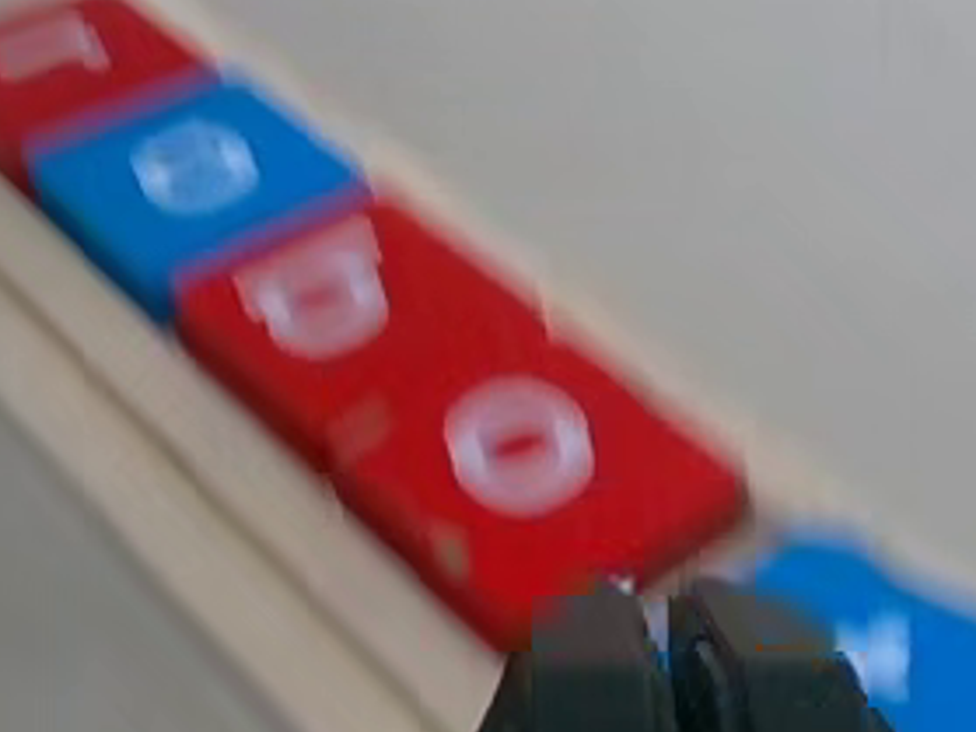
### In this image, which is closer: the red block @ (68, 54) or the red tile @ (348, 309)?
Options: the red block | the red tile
the red tile

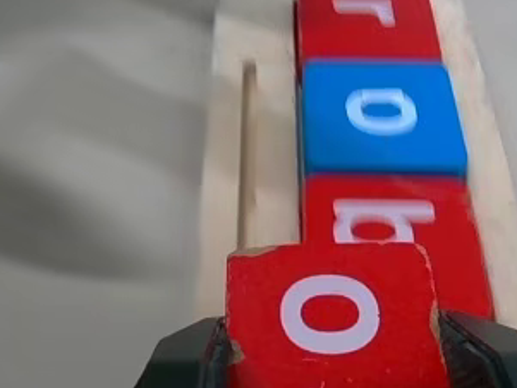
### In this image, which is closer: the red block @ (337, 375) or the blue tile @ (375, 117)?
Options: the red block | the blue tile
the red block

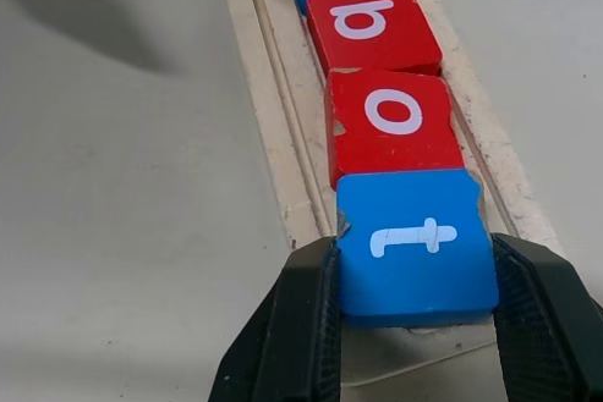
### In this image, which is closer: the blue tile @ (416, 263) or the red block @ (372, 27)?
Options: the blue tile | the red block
the blue tile

